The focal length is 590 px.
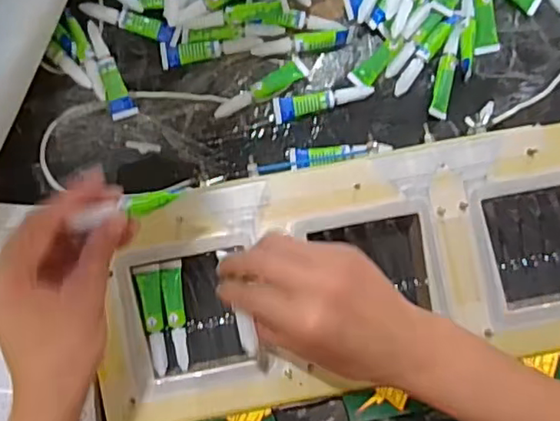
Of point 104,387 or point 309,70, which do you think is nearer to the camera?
point 104,387

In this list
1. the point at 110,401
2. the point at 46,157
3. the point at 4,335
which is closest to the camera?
the point at 4,335

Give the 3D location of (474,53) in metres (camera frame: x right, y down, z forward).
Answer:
(0.159, -0.128, 0.497)

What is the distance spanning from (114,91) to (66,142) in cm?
5.8

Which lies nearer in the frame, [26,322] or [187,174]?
[26,322]

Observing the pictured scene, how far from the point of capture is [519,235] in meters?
0.466

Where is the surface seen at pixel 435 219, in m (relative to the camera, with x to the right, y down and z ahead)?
(0.117, 0.007, 0.453)

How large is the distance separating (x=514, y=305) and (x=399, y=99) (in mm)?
185

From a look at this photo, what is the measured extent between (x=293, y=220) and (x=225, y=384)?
0.433ft

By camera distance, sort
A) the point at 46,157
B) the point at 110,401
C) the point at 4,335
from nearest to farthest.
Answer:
the point at 4,335 → the point at 110,401 → the point at 46,157

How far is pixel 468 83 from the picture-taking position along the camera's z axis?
498 mm

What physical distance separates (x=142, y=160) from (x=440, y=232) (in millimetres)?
242

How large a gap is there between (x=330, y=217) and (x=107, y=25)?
0.239m

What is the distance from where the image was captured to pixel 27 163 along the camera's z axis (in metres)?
0.463

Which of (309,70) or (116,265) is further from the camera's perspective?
(309,70)

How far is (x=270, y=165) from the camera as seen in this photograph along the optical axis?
475mm

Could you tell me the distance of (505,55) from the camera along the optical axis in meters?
0.504

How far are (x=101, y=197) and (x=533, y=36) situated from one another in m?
0.382

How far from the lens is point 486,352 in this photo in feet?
1.215

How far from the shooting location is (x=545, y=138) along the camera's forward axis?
465mm

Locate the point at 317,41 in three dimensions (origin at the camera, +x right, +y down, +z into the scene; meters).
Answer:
(0.030, -0.135, 0.481)

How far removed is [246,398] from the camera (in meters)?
0.435

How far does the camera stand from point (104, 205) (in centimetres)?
34.0
